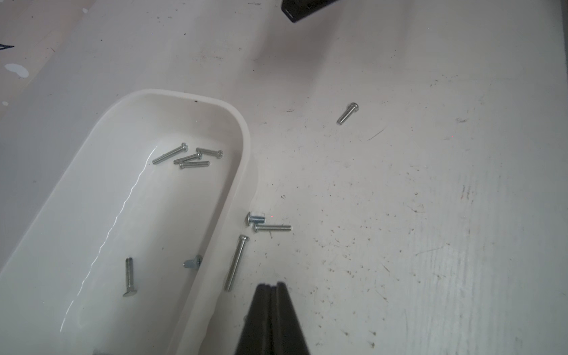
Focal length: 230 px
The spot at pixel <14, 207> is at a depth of 0.280 metres.
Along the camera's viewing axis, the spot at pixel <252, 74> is 0.278 metres out.
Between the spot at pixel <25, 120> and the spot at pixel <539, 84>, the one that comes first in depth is the spot at pixel <539, 84>.
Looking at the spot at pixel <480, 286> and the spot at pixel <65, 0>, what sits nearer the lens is the spot at pixel <480, 286>.
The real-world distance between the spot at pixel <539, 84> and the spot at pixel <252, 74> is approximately 0.280 metres.
